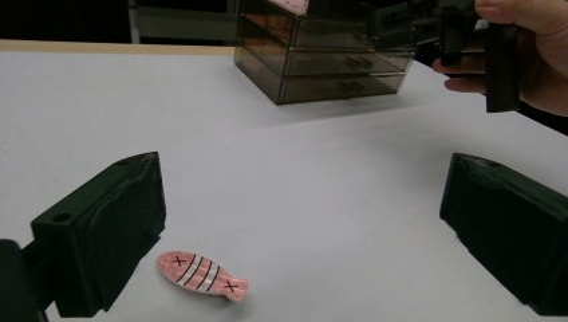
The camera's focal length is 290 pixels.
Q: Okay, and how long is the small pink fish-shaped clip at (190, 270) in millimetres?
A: 53
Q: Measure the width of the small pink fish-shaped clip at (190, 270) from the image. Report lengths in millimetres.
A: 19
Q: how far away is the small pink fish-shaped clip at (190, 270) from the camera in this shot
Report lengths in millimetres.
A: 163
